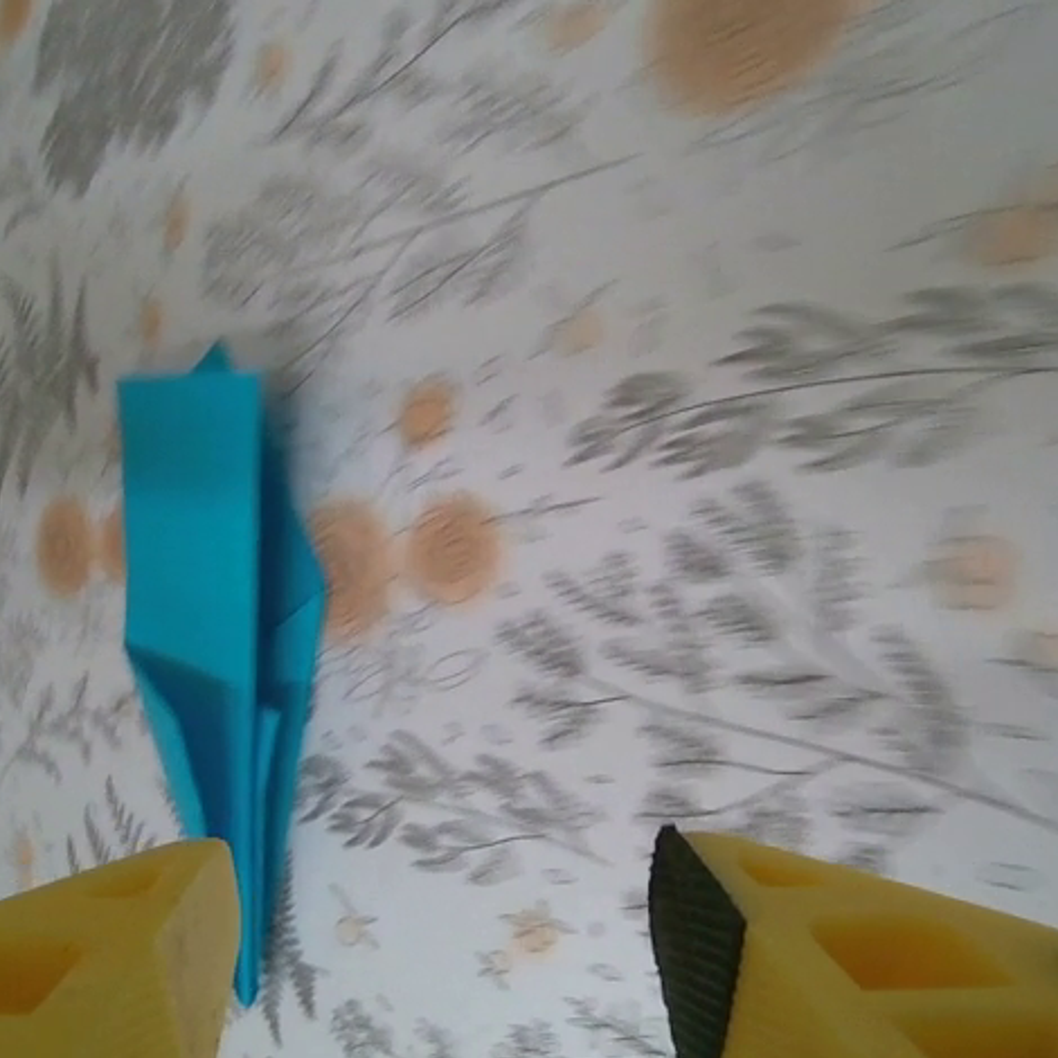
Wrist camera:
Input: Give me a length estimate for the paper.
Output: 20.5 cm
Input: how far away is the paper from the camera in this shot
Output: 25.6 cm
